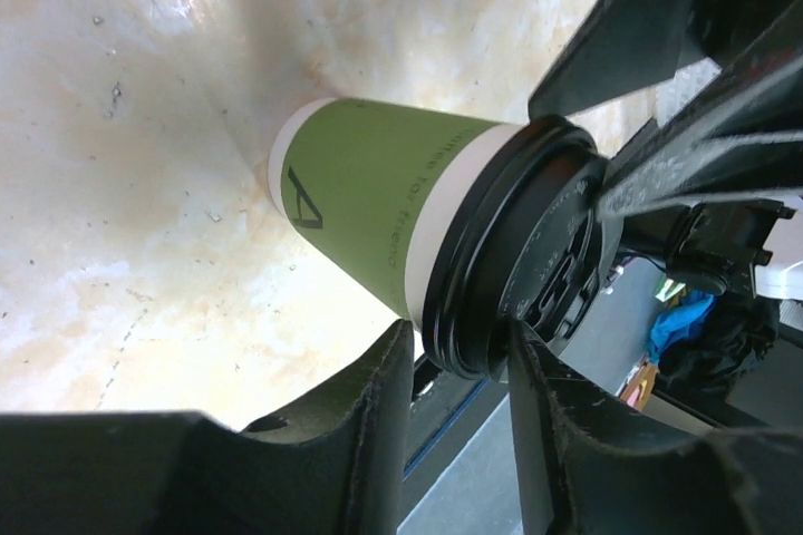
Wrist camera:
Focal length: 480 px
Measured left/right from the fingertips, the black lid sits 1.8 cm to the right.
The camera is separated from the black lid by 12.6 cm.
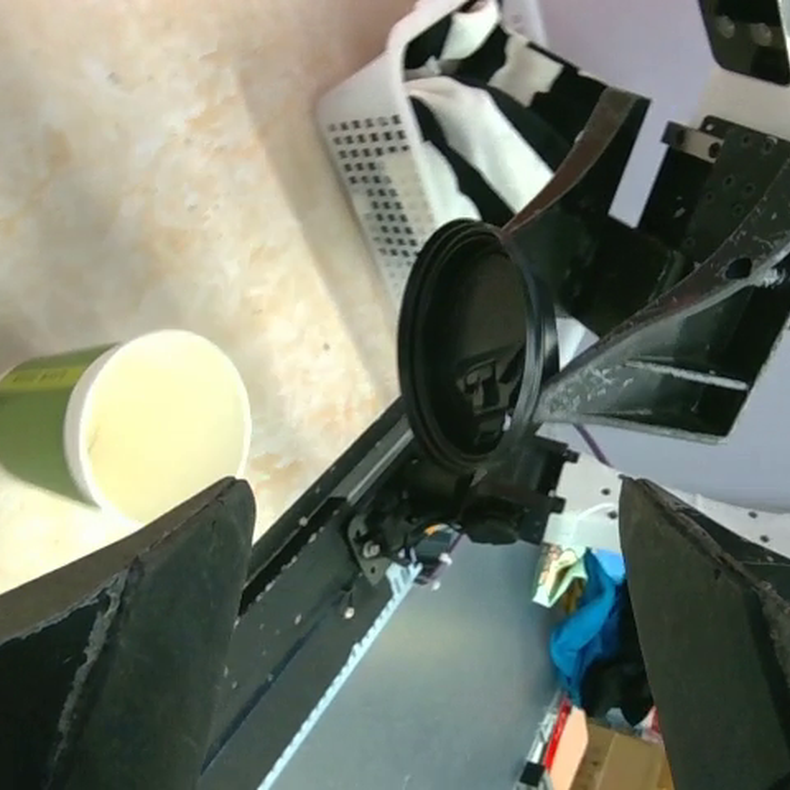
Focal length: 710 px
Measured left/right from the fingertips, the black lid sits 1.6 cm to the right.
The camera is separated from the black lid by 26.4 cm.
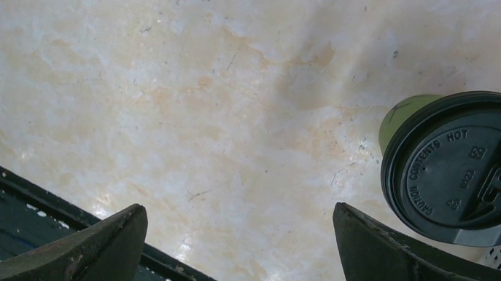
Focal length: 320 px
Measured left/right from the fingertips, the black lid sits 12.3 cm to the right.
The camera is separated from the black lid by 16.8 cm.
